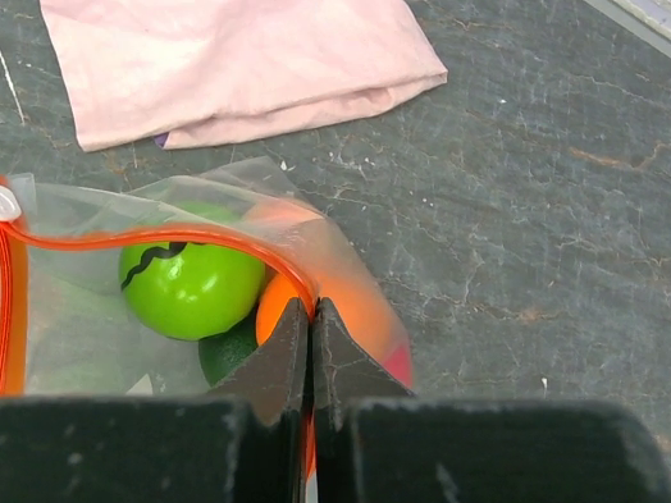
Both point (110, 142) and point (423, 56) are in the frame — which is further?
point (423, 56)

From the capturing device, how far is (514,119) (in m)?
0.471

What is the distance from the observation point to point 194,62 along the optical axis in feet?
1.290

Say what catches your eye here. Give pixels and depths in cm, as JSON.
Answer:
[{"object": "green fruit", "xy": [190, 287], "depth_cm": 26.2}]

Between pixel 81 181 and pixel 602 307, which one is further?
pixel 602 307

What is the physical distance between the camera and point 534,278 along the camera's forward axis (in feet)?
1.459

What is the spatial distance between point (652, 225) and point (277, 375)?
50.8 centimetres

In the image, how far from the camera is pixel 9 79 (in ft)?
1.217

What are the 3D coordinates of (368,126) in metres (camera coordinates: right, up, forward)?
(0.028, 0.109, 0.435)

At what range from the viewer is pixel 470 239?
43.7 cm

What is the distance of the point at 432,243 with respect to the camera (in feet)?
1.404

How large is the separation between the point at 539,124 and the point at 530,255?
12.9 cm

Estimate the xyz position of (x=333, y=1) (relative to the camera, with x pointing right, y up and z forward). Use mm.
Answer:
(-2, 210, 416)

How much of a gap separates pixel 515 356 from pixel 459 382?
0.185 ft

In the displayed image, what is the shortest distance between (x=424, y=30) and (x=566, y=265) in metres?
0.253

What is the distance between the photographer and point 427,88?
44.4 centimetres

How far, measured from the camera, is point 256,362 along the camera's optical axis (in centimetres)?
9.4

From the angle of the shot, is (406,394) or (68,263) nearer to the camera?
(406,394)
